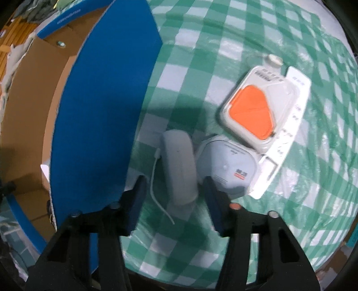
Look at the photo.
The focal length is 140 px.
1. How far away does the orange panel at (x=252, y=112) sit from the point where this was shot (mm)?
112mm
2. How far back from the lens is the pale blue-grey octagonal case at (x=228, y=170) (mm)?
120mm
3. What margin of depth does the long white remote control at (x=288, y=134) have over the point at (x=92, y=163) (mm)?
23mm
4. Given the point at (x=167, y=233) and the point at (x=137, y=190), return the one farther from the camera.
The point at (x=167, y=233)
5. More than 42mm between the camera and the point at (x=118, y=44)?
Yes
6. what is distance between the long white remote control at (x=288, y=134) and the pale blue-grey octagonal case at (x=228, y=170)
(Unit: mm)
87mm
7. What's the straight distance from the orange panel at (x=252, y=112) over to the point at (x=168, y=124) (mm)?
90mm
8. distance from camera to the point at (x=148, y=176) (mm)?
154mm
